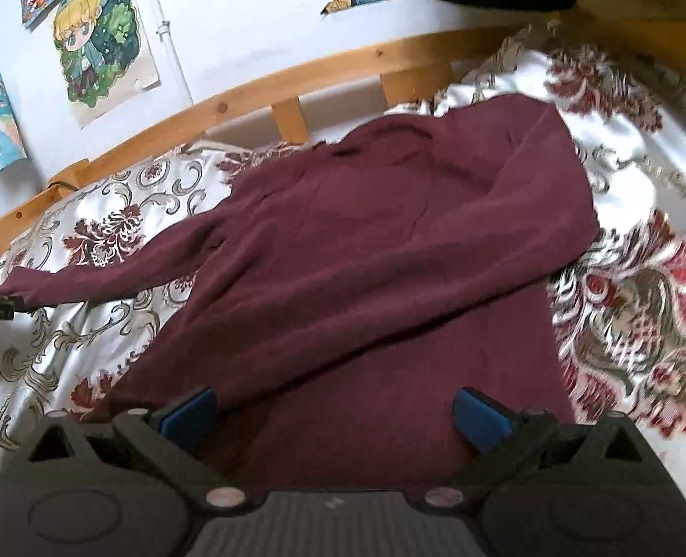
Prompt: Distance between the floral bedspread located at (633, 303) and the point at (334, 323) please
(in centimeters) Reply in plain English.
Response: Straight-line distance, the floral bedspread located at (633, 303) to the point at (334, 323): 18.5 cm.

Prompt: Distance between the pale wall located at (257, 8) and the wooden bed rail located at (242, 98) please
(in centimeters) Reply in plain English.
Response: Straight-line distance, the pale wall located at (257, 8) to the wooden bed rail located at (242, 98): 19.9 cm.

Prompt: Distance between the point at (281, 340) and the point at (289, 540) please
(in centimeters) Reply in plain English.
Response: Straight-line distance, the point at (281, 340) to the point at (289, 540): 19.8 cm.

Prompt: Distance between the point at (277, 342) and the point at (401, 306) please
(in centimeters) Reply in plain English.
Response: Straight-line distance, the point at (277, 342) to the point at (401, 306): 8.4 cm.

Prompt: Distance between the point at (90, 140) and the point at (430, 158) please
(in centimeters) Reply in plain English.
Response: Straight-line distance, the point at (90, 140) to the point at (430, 158): 77.5 cm.

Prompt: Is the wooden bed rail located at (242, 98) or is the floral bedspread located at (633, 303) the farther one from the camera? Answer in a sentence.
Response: Between the wooden bed rail located at (242, 98) and the floral bedspread located at (633, 303), the more distant from the lens is the wooden bed rail.

